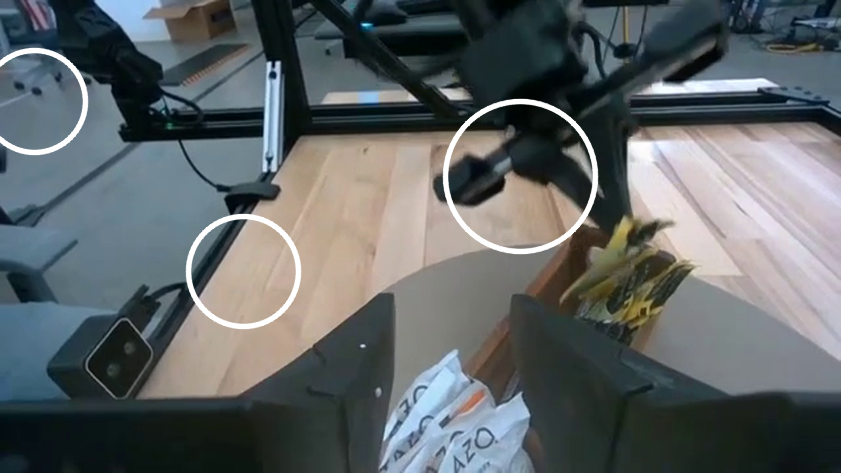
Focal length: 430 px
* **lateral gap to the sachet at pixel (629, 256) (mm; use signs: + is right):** 113
